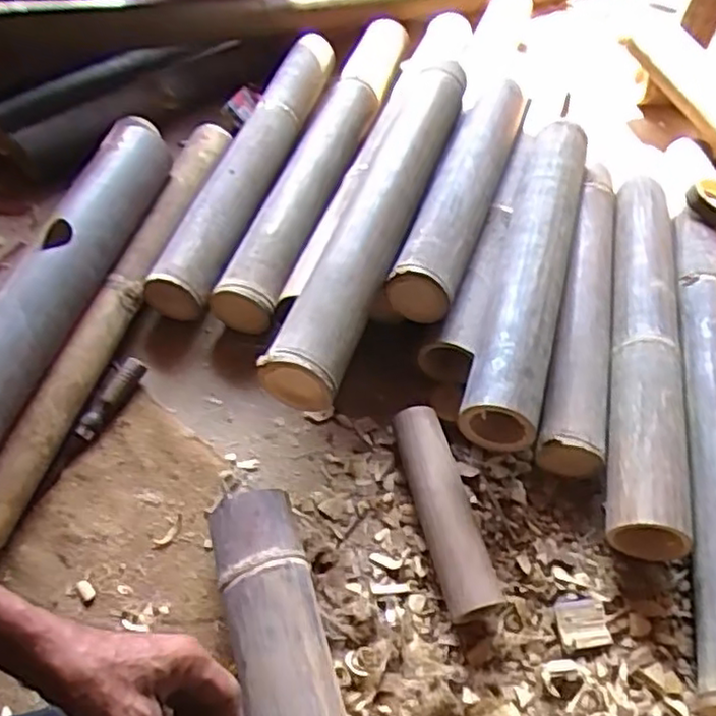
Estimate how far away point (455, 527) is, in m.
0.674
